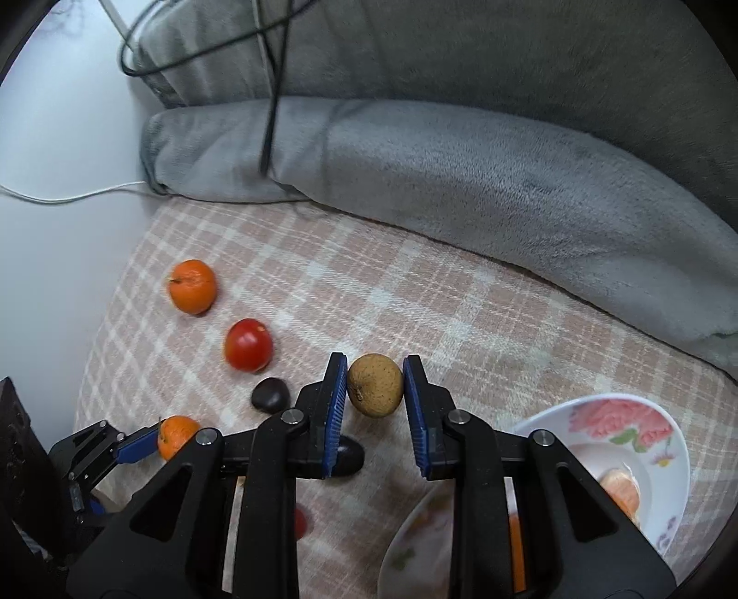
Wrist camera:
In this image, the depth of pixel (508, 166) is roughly 5 inches.
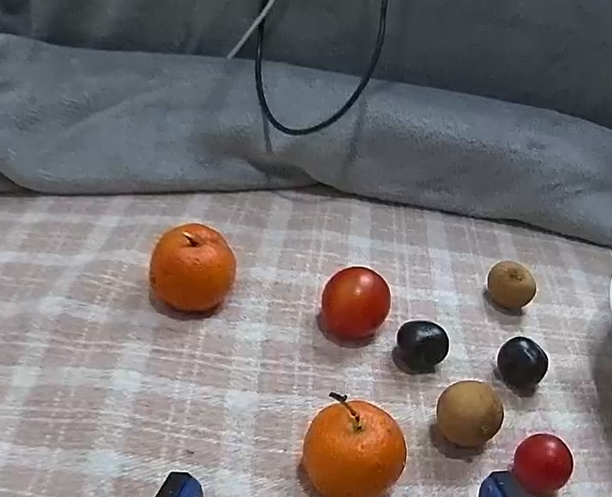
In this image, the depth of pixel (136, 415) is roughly 7 inches.
